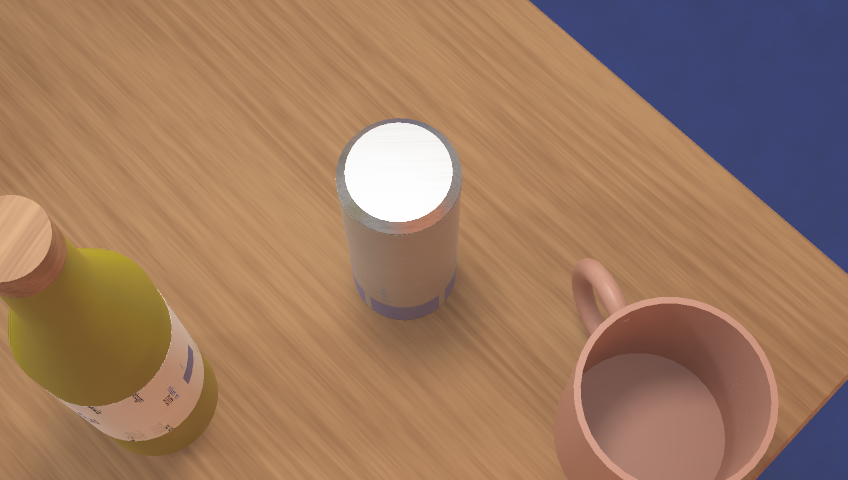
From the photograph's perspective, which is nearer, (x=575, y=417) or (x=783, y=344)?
(x=575, y=417)

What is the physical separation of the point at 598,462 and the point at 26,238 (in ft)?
0.835

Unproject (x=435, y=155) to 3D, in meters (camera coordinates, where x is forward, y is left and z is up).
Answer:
(0.501, -0.005, 0.035)

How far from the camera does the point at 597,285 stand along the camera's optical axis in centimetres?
54.1

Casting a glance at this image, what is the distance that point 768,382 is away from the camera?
51.3 centimetres

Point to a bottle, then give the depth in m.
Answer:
(100, 336), 0.443 m

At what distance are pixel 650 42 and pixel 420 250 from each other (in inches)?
42.19

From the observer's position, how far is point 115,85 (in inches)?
26.08

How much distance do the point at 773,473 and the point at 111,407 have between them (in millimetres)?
1004

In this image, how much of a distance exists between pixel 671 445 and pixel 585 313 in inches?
3.06

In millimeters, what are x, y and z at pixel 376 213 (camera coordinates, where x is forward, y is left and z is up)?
(492, 20, 11)

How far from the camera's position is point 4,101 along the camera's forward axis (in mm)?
660

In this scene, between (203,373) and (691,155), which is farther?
(691,155)

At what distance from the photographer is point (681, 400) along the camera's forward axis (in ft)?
1.956

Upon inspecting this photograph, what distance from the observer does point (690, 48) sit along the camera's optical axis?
59.56 inches

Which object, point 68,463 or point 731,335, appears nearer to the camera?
point 731,335

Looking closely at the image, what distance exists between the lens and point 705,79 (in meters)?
1.498

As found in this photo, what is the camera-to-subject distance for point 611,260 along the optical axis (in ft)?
2.054
